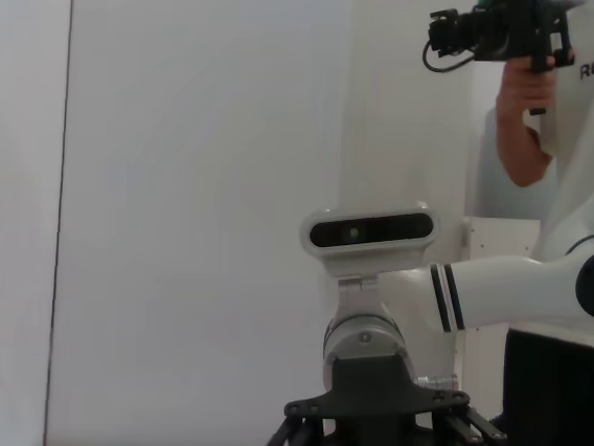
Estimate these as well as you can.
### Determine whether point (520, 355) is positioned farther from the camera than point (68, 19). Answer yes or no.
Yes.

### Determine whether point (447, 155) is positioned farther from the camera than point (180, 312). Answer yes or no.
Yes.

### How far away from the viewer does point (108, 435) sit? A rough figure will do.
Around 875 millimeters.

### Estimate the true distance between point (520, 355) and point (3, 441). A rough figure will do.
Around 795 millimeters.

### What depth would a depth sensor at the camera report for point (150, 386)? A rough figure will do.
Around 877 millimeters.

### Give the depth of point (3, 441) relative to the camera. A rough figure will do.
Around 775 millimeters.

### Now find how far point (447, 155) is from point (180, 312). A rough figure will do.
Around 1109 millimeters.

